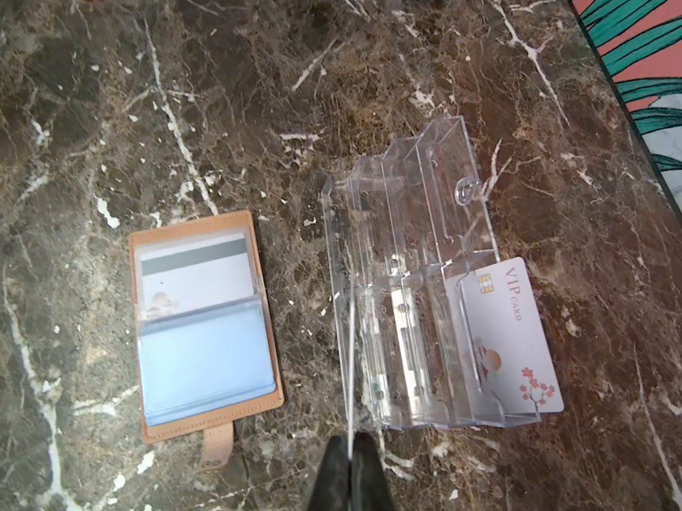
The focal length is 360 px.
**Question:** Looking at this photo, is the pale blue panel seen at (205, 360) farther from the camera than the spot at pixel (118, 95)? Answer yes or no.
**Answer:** No

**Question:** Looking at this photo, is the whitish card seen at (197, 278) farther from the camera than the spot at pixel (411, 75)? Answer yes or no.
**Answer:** No

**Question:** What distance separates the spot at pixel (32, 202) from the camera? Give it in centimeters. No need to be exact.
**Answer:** 31 cm

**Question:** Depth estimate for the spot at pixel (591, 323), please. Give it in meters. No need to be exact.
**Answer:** 0.33 m

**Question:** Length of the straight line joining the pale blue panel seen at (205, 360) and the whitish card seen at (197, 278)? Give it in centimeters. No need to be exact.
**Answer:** 6 cm

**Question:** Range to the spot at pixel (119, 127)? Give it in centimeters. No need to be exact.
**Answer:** 34 cm

